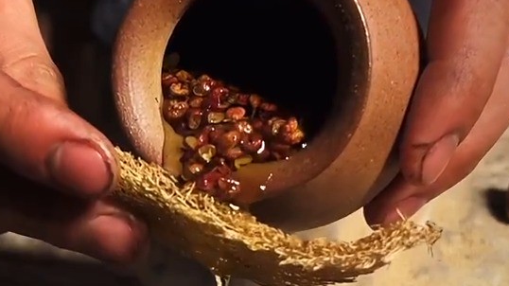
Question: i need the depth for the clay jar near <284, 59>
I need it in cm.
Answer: 44 centimetres

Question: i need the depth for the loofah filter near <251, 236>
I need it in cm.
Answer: 40 centimetres

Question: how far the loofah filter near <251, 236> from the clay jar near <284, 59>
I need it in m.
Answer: 0.07 metres

